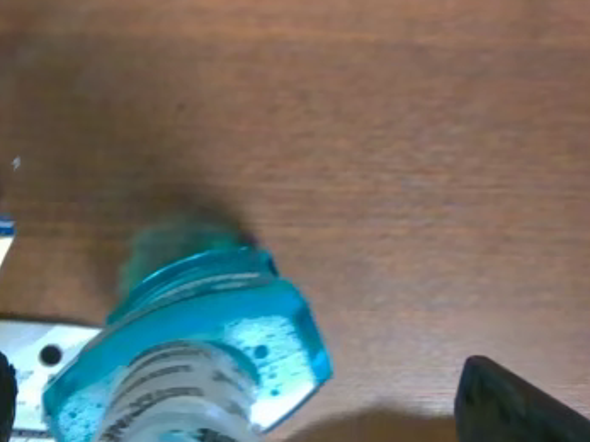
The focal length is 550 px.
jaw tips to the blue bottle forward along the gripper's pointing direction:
6.7 cm
